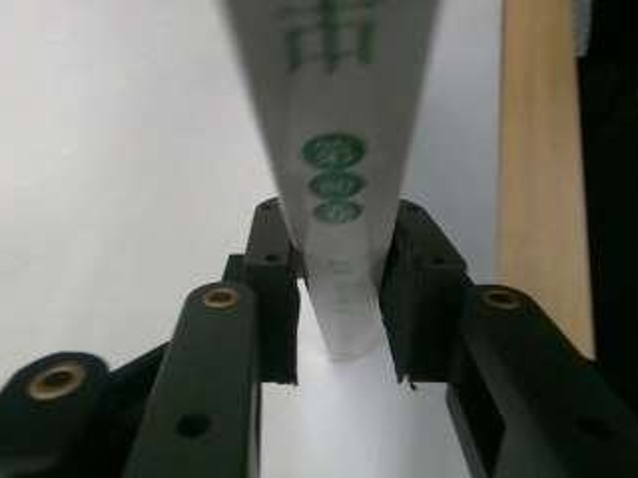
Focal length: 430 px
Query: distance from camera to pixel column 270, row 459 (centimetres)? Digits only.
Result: 18.1
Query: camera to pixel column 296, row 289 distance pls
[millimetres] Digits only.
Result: 89
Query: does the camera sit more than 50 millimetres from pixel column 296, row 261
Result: Yes
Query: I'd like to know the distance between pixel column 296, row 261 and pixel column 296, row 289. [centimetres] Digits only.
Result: 0.6
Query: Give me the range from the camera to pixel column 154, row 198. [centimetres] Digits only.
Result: 23.5
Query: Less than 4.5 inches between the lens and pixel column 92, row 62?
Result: No
